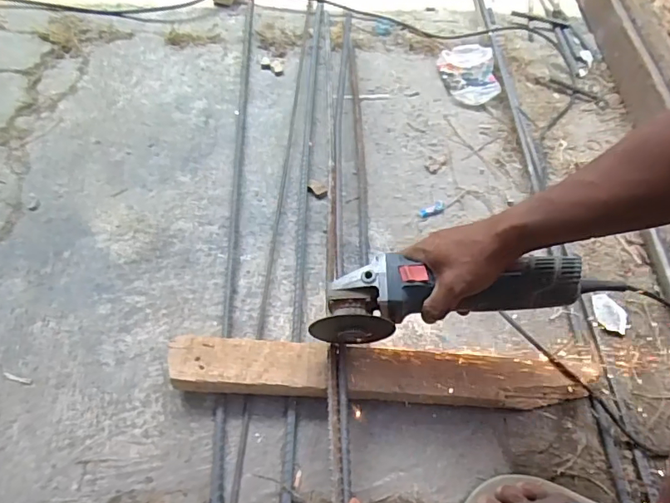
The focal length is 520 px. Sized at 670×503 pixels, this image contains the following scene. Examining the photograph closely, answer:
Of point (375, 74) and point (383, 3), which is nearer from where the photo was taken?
point (375, 74)

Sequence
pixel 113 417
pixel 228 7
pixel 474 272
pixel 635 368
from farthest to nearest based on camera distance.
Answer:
pixel 228 7, pixel 635 368, pixel 113 417, pixel 474 272

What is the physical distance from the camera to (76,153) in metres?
0.850

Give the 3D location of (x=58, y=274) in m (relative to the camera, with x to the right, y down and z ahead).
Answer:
(-0.359, 0.031, 0.695)

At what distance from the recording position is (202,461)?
0.553m

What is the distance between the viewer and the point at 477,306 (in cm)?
54.5

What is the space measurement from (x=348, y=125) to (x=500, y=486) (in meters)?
0.620

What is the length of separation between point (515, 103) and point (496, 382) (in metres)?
0.596

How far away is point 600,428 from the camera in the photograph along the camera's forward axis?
0.601 meters

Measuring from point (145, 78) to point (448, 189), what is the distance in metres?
0.588

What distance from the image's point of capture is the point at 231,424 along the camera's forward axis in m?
0.578

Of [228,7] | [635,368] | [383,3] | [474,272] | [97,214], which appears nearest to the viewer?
[474,272]

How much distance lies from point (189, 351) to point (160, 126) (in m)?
0.464

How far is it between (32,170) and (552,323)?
2.611 feet

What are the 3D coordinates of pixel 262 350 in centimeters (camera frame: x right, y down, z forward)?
(-8.2, 11.3, 59.3)

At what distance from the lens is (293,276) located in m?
0.717

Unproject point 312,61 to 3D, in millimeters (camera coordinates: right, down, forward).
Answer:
(-43, -368, 1042)

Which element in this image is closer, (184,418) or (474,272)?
(474,272)

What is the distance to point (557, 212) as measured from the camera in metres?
0.451

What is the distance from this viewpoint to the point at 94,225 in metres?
0.748

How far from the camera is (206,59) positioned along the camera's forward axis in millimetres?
1026

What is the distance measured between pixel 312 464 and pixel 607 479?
33.0 cm
